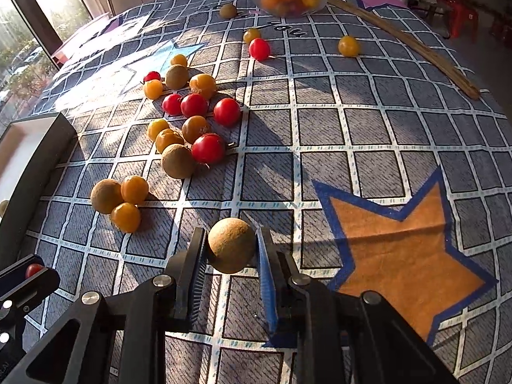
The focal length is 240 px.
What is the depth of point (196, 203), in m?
0.159
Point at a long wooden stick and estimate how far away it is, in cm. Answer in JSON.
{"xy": [407, 42], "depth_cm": 20.6}
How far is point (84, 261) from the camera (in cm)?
15.6
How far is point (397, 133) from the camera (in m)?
0.152
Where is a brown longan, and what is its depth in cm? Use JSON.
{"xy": [231, 250], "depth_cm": 10.6}
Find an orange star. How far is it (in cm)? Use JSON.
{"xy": [411, 252], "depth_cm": 10.8}
